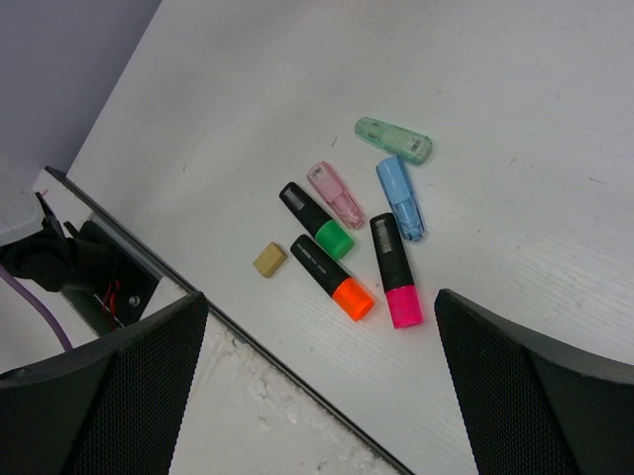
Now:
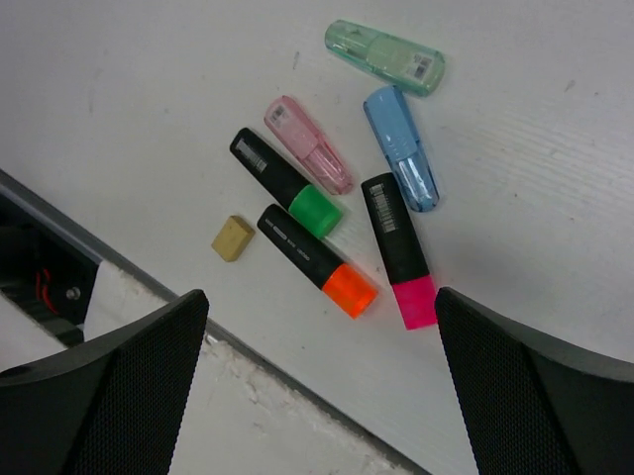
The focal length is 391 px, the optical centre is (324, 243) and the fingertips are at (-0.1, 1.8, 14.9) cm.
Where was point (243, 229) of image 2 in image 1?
[279, 251]
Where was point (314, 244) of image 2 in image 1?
[330, 262]
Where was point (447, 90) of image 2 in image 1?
[433, 161]
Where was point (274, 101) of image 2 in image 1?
[316, 164]
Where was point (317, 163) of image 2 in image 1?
[339, 205]
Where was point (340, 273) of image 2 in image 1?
[346, 284]
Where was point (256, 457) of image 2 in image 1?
[256, 450]
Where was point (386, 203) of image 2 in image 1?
[386, 232]
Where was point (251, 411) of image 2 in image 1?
[259, 405]
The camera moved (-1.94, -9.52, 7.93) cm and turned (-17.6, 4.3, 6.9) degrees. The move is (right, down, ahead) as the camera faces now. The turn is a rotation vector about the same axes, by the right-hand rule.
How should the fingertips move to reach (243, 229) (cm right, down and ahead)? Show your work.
Same point in image 1: (279, 251)
Lens distortion: small
Corrected for the turn = (279, 251) rotated by (17.6, -4.3, -6.9) degrees = (240, 135)
Shift in y = 135 - 229 = -94 px
Pixels from centre = 135 - 243 = -108 px
Depth = (focal length × move down - pixels from centre × move ahead) / shift = (391 × (-9.52) - (-108) × 7.93) / (-94) = (-3722.32 - (-856.44)) / (-94) = -2865.88 / (-94) = 30.5 cm
Right of the camera = (x - centre x) × depth / focal length = (243 - 324) × 30.5 / 391 = -6.3 cm
Down from the camera = (y - centre y) × depth / focal length = (229 - 243) × 30.5 / 391 = -1.1 cm
From the fingertips = (right, down, depth) - fingertips = (-6.3, -1.1, 30.5) - (-0.1, 1.8, 14.9) = (-6.2, -2.9, 15.6) cm
Between the fingers? no
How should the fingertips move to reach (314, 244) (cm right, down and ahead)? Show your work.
Same point in image 1: (330, 262)
Lens distortion: small
Corrected for the turn = (330, 262) rotated by (17.6, -4.3, -6.9) degrees = (295, 141)
Shift in y = 141 - 244 = -103 px
Pixels from centre = 141 - 243 = -102 px
Depth = (focal length × move down - pixels from centre × move ahead) / shift = (391 × (-9.52) - (-102) × 7.93) / (-103) = (-3722.32 - (-808.86)) / (-103) = -2913.46 / (-103) = 28.3 cm
Right of the camera = (x - centre x) × depth / focal length = (314 - 324) × 28.3 / 391 = -0.7 cm
Down from the camera = (y - centre y) × depth / focal length = (244 - 243) × 28.3 / 391 = 0.1 cm
From the fingertips = (right, down, depth) - fingertips = (-0.7, 0.1, 28.3) - (-0.1, 1.8, 14.9) = (-0.6, -1.7, 13.4) cm
Between the fingers? no
